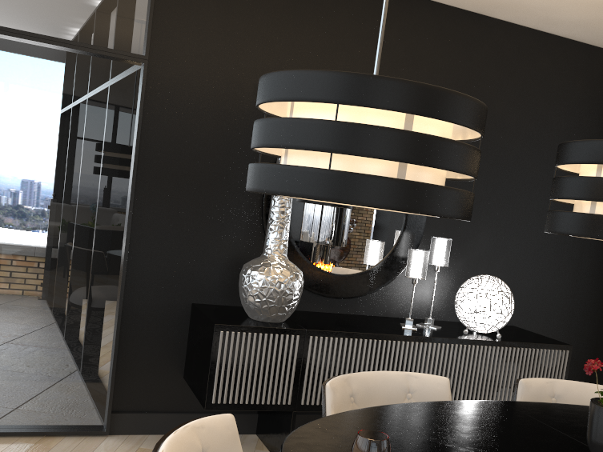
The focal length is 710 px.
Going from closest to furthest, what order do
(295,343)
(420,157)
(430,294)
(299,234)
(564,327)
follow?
(420,157)
(295,343)
(299,234)
(430,294)
(564,327)

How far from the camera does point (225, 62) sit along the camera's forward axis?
3.99m

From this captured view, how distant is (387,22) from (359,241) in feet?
4.31

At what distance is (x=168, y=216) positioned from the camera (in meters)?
3.95

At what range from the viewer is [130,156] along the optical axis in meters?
3.85

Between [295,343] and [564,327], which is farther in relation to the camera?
[564,327]

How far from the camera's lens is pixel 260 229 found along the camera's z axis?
13.5ft

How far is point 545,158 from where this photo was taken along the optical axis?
4.76m

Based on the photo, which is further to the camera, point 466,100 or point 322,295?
point 322,295

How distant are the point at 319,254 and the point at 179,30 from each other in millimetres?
1465

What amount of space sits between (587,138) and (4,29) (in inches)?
144

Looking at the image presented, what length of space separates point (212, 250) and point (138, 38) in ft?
3.90

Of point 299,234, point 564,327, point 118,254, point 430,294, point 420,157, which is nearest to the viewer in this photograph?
point 420,157

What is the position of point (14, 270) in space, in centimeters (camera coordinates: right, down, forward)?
(-146, 23, 370)

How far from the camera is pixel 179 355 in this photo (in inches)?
158

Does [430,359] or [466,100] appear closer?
[466,100]

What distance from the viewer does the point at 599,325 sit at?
5039 millimetres

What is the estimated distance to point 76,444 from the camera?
3.71 metres

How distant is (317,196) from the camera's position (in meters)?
1.44

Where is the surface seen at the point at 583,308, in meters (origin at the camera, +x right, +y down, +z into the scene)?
(2.03, 0.59, 4.97)

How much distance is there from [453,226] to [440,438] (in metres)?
2.65

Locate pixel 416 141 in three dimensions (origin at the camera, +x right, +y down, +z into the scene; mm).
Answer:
(231, -171, 1431)

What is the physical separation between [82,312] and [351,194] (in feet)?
9.06
